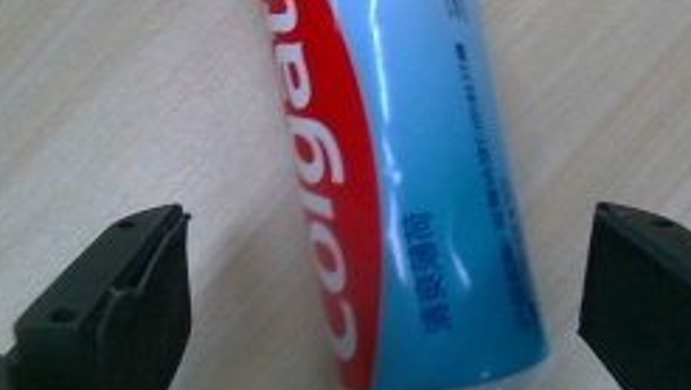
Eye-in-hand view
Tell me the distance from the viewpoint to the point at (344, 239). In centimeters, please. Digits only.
9.9
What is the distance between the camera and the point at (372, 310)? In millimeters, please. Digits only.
97
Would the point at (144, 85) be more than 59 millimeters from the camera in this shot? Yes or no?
yes
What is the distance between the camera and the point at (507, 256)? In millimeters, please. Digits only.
99
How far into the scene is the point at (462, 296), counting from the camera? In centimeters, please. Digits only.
9.5
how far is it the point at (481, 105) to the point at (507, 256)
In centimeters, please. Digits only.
2.5
